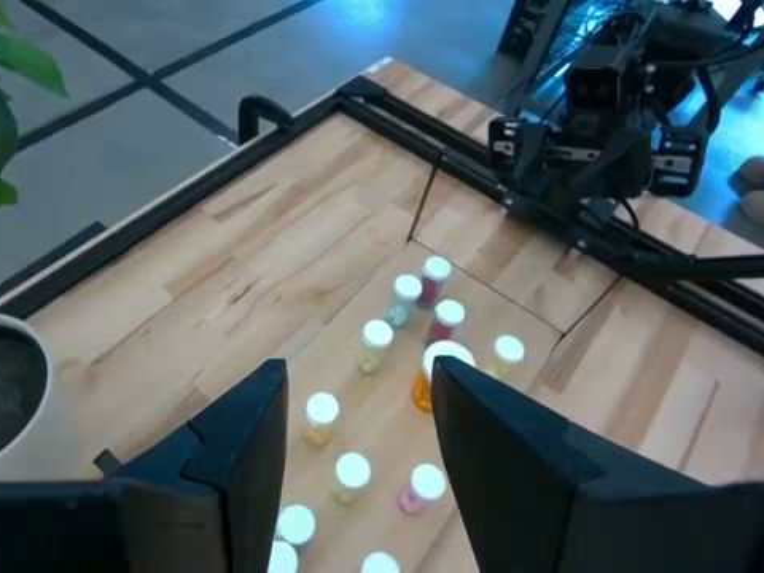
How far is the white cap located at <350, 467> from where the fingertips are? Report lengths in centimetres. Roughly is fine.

31 centimetres.

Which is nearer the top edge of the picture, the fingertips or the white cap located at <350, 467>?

The fingertips.

